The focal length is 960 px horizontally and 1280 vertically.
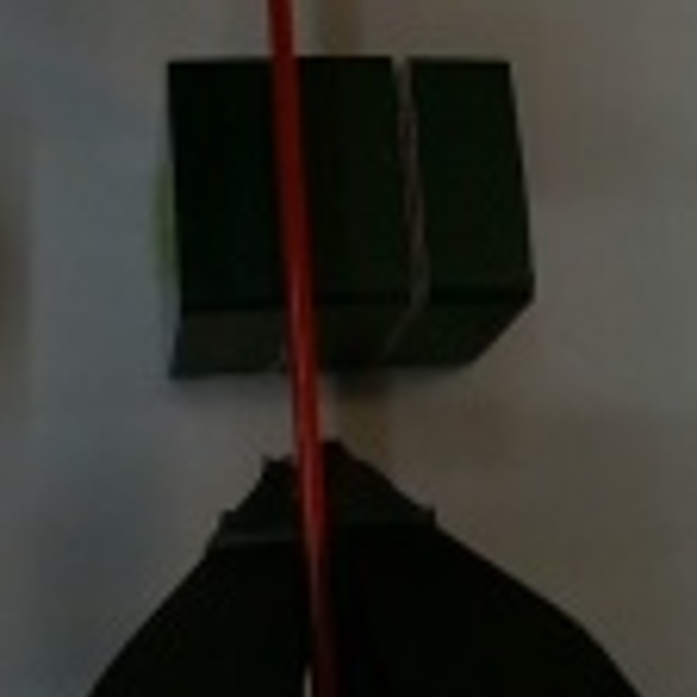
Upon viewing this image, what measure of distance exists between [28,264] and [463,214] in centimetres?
8.4

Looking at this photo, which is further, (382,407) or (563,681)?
(382,407)

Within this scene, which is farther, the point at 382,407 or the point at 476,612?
the point at 382,407

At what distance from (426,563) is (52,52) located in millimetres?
128

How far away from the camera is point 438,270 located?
6.17 inches

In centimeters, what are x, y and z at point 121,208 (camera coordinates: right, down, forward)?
(-4.5, -2.1, 18.8)

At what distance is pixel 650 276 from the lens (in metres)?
0.21

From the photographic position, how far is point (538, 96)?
212 mm

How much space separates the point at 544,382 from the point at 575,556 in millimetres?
27

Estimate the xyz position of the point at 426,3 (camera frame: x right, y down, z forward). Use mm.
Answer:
(17, -56, 211)

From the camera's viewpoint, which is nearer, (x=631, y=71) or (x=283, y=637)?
(x=283, y=637)

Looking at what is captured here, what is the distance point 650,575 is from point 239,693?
0.422ft

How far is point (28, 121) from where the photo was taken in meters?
0.19

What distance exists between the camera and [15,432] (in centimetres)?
17.6

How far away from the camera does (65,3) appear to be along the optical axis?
0.640 ft

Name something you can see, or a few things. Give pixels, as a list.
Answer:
- knife (276, 3)

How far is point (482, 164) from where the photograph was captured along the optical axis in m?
0.16

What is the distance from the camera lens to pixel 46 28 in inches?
7.61
